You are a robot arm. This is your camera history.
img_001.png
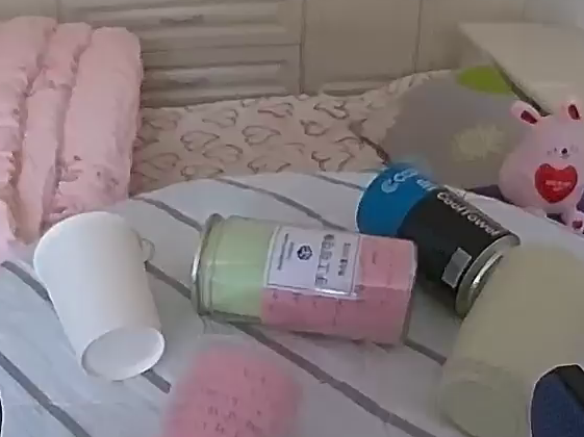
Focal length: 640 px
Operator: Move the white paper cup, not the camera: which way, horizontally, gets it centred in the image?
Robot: right
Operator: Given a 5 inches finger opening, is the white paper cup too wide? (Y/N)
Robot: N
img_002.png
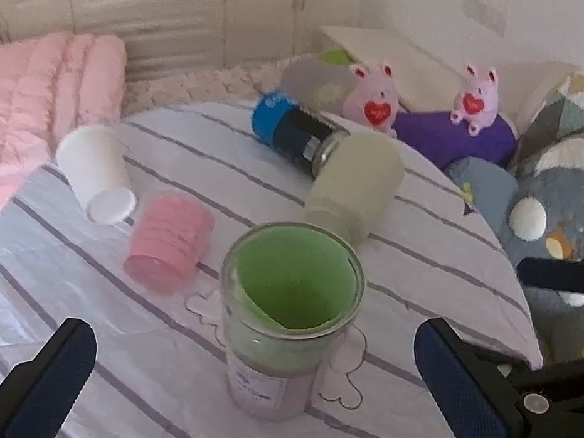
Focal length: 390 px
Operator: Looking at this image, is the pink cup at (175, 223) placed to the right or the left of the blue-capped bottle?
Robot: left
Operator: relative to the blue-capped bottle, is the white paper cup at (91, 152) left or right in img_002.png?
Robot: left
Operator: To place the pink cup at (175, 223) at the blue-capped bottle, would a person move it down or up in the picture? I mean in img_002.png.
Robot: up
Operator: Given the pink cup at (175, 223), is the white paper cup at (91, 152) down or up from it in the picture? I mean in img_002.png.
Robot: up
